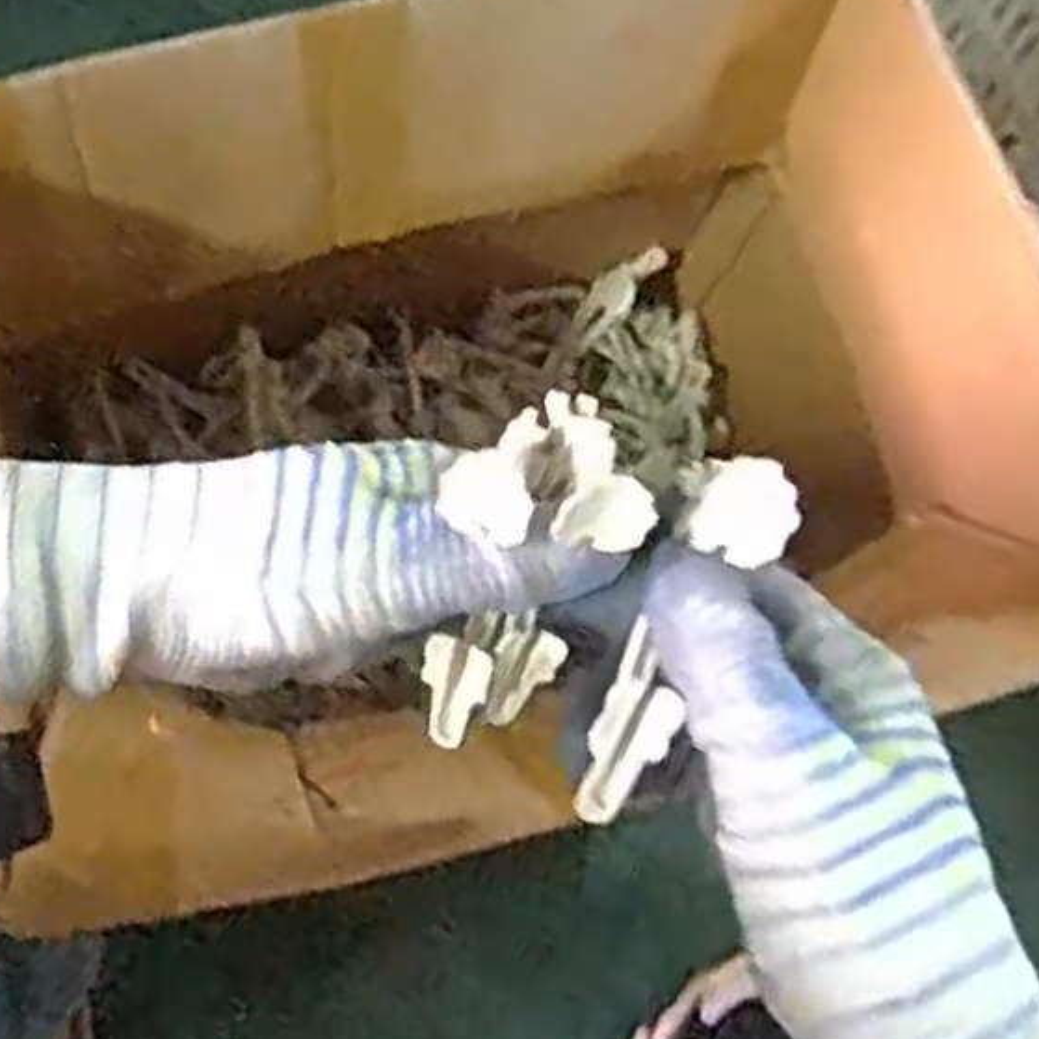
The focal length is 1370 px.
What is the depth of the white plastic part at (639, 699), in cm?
31.3
